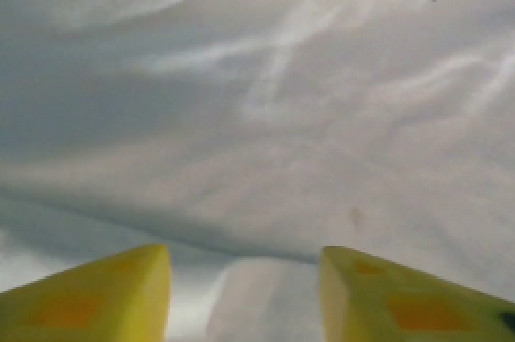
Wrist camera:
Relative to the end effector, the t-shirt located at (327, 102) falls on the right.
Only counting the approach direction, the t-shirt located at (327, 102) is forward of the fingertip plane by 9.7 cm.
